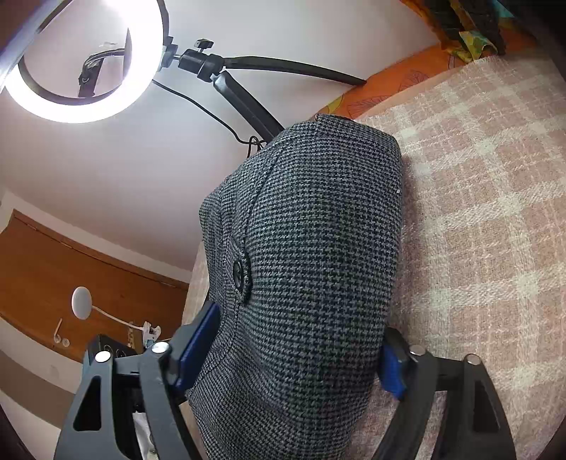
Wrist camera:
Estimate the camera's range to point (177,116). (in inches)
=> 11.5 inches
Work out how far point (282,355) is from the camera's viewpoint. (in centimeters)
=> 7.9 centimeters
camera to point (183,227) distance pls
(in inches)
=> 30.2 inches
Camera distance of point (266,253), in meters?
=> 0.099 meters
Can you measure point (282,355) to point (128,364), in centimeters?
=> 6.4 centimeters
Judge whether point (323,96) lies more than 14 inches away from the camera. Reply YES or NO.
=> NO
